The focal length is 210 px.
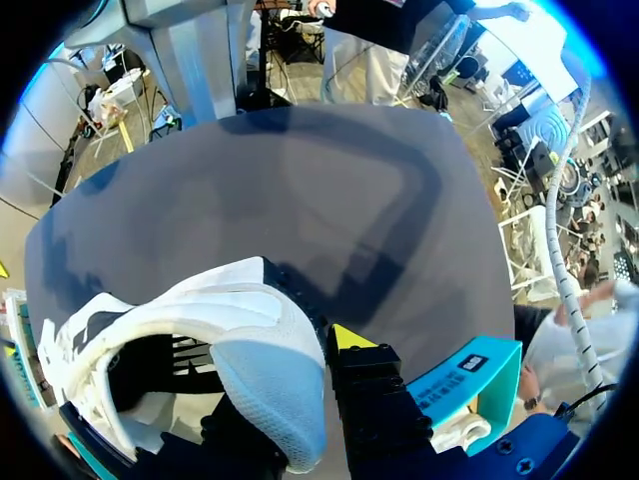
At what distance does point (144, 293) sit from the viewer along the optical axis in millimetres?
275

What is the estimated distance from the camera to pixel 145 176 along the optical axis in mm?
311

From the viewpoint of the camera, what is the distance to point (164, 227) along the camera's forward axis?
0.30m

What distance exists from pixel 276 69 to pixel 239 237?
1900 mm

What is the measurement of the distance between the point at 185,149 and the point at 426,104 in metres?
2.38

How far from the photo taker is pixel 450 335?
1.212 ft

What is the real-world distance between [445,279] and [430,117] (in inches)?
19.16

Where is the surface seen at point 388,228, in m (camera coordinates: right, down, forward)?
(0.135, -0.031, 0.384)

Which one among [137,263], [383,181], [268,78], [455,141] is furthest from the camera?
[268,78]

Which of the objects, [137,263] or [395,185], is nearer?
[137,263]

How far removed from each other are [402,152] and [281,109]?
11.66 inches

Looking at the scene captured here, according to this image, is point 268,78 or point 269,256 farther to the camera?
point 268,78

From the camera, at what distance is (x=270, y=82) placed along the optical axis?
1.33 metres

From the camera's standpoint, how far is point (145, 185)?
30.8cm

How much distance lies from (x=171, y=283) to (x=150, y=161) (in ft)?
0.88

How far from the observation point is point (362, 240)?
1.211 ft

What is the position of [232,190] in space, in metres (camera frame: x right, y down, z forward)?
(-0.151, -0.096, 0.342)

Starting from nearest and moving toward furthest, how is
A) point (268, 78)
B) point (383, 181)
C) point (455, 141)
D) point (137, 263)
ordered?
point (137, 263), point (383, 181), point (455, 141), point (268, 78)

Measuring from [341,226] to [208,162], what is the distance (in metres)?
0.28

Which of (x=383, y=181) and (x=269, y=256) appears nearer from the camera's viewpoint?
(x=269, y=256)

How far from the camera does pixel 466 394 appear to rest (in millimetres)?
218

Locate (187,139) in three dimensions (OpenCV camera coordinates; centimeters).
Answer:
(-27.6, -22.3, 34.3)

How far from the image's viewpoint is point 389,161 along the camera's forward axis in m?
0.42
